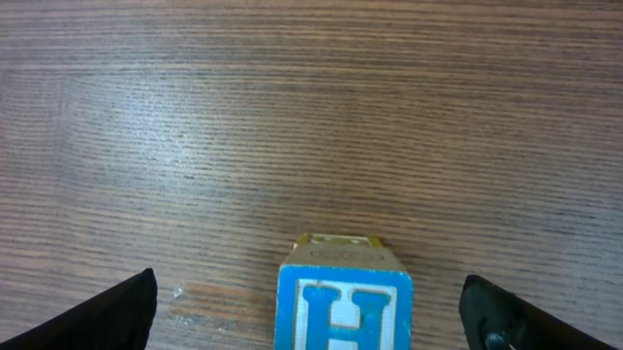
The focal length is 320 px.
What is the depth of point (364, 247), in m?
0.104
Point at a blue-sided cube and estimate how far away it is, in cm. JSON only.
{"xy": [345, 291], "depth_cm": 7.0}
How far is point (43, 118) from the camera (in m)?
0.148
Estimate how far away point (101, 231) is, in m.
0.142
